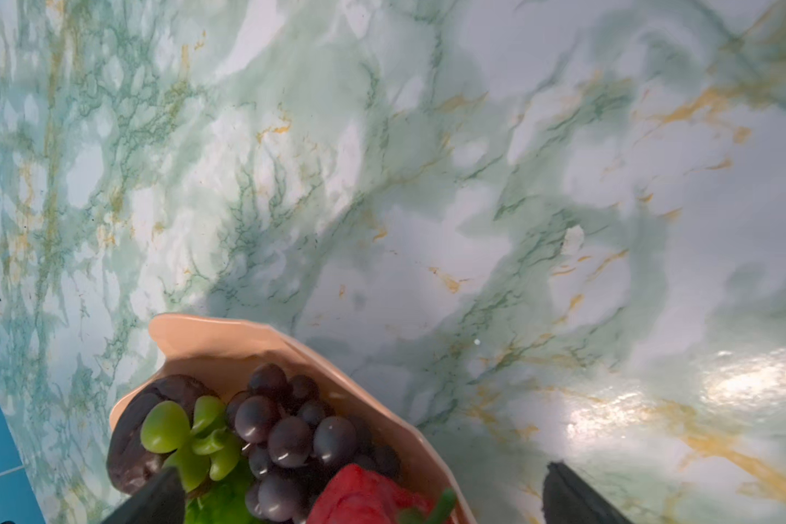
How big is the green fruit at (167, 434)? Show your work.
True size ≈ 2.0 cm
Opposite edges: (151, 410), (177, 448)
Size in pixels = √((177 - 151)² + (448 - 410)²) = 46 px
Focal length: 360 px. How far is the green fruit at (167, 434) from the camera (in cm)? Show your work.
Distance from the camera = focal length · true size / size in pixels = 360 · 2.0 / 46 = 15.7 cm
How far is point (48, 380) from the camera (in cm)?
46.9
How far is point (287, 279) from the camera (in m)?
0.218
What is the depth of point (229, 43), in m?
0.210
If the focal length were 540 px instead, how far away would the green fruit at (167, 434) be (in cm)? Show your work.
Distance from the camera = focal length · true size / size in pixels = 540 · 2.0 / 46 = 23.5 cm
